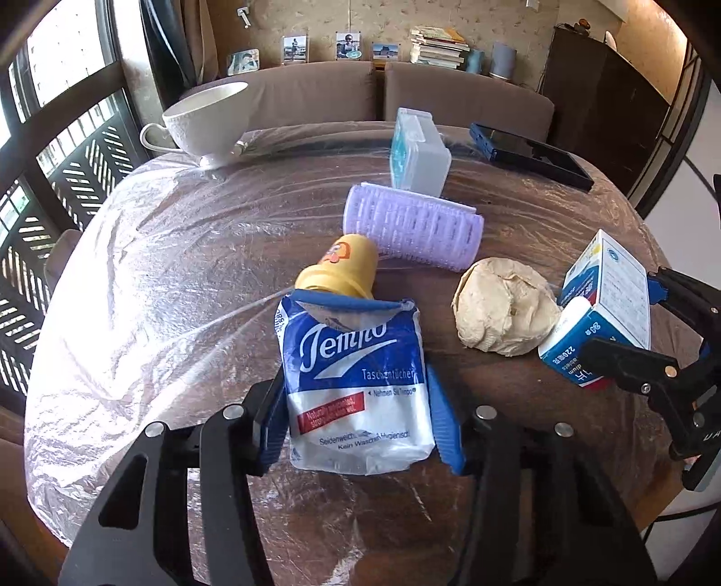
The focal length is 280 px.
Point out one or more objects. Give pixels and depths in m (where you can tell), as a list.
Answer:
- yellow bottle [343,271]: 0.113 m
- crumpled brown paper ball [505,311]: 0.112 m
- purple hair roller [410,226]: 0.131 m
- black flat case [532,156]: 0.220 m
- white plastic case [419,153]: 0.137 m
- film-covered round table [158,293]

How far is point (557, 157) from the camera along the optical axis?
233 millimetres

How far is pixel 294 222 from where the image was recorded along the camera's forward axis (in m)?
0.174

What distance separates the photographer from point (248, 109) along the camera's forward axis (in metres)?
0.199

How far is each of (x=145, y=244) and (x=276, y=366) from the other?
153 mm

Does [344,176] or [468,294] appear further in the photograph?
[344,176]

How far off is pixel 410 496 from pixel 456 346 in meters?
0.074

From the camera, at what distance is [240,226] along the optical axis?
173 mm

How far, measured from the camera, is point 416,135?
0.491 ft

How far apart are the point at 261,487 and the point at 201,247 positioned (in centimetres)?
14.9

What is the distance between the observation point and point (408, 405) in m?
0.093

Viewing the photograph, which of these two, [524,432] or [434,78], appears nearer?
[524,432]

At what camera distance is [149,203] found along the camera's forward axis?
198mm

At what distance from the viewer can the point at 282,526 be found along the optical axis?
3.26 inches

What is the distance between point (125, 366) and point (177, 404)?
0.049 m

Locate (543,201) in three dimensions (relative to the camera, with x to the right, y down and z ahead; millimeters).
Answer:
(167, -85, 200)

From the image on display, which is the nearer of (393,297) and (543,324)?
(543,324)

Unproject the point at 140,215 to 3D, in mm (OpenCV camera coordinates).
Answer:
(-199, -73, 189)
